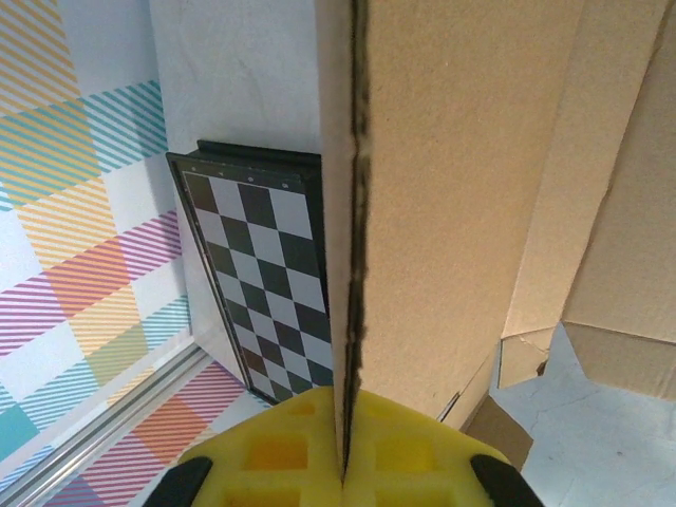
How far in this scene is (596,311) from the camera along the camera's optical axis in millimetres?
212

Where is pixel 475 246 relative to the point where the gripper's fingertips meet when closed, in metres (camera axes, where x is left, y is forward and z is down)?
(-0.047, 0.049, -0.038)

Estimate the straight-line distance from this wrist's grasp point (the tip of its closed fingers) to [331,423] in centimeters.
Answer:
2.0

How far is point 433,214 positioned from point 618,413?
293mm

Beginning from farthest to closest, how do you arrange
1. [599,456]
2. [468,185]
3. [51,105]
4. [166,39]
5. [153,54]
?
1. [153,54]
2. [166,39]
3. [51,105]
4. [599,456]
5. [468,185]

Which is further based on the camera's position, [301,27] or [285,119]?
[285,119]

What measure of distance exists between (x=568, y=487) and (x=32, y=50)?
1.942 ft

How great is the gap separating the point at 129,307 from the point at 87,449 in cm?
24.8

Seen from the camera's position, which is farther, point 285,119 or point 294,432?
point 285,119

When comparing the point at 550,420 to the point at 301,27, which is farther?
the point at 550,420

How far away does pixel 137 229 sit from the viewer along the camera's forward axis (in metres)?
0.53

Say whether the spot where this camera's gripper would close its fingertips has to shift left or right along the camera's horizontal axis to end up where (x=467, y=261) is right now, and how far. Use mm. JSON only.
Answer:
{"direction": "right", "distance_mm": 44}

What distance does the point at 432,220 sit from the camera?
110 mm

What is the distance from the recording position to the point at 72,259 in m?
0.47

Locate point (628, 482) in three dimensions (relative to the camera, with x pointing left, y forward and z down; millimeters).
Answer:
(-235, 326, 180)

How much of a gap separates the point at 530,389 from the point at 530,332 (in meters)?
0.15

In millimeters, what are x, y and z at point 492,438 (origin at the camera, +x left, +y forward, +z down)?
(-90, 231, 103)

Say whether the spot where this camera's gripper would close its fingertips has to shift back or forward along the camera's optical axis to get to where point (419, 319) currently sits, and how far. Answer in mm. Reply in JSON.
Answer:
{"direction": "forward", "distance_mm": 35}

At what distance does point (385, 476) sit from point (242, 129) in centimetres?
37.5

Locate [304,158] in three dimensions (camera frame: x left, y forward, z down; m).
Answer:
(0.024, 0.347, -0.080)

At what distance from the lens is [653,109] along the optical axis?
160 millimetres

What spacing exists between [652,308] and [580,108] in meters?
0.11

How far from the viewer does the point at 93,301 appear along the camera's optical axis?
52.9cm

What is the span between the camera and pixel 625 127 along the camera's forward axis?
0.17 metres

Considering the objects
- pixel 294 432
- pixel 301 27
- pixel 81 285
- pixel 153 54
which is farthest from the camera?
pixel 81 285

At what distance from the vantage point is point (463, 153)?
110 millimetres

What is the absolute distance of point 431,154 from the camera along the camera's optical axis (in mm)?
97
